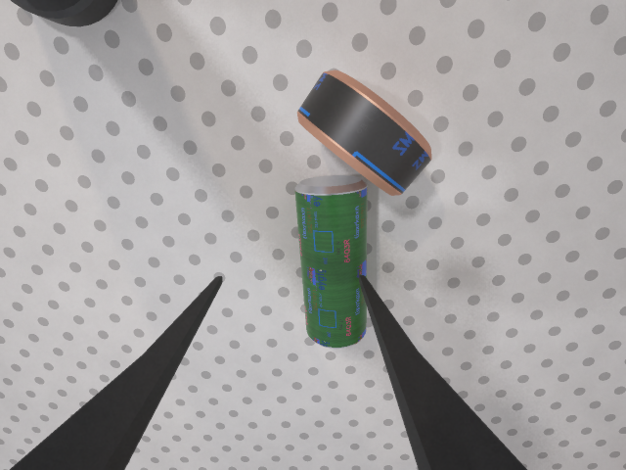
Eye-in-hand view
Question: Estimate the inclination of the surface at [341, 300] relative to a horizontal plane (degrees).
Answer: 11

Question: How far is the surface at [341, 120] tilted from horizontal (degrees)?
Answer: 26

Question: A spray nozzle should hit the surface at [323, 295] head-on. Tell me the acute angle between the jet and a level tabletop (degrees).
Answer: 70

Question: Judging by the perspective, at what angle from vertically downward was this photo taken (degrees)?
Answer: 21

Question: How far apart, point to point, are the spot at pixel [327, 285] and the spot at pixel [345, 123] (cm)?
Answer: 11.5

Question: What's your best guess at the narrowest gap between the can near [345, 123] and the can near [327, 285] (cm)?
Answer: 0.5

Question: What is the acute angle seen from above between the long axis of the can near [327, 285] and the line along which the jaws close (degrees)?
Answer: 87

